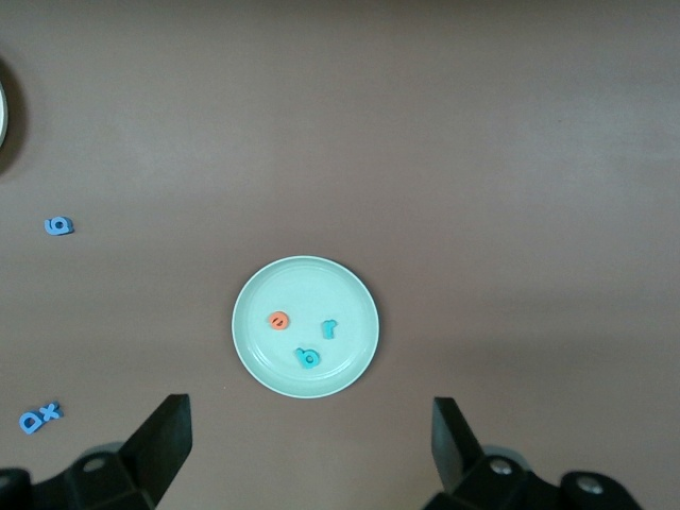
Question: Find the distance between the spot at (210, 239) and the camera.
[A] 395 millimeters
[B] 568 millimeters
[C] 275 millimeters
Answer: [B] 568 millimeters

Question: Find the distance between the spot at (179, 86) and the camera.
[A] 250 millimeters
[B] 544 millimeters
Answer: [B] 544 millimeters

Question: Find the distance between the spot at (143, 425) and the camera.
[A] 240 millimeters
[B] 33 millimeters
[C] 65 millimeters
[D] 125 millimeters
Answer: [D] 125 millimeters

